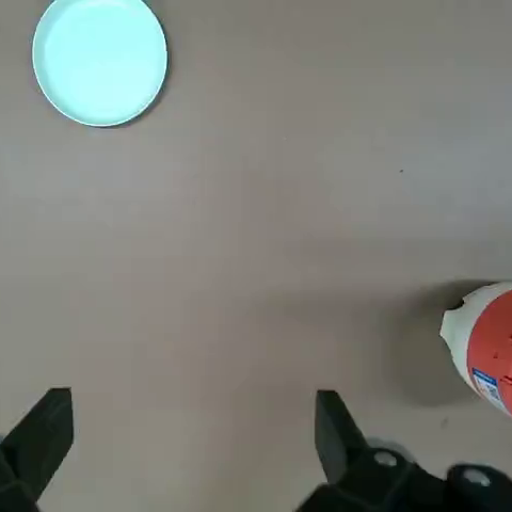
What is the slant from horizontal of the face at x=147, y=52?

5°

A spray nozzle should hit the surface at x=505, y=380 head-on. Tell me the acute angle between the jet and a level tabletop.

6°

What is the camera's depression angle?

82°

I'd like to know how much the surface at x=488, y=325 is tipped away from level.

89°

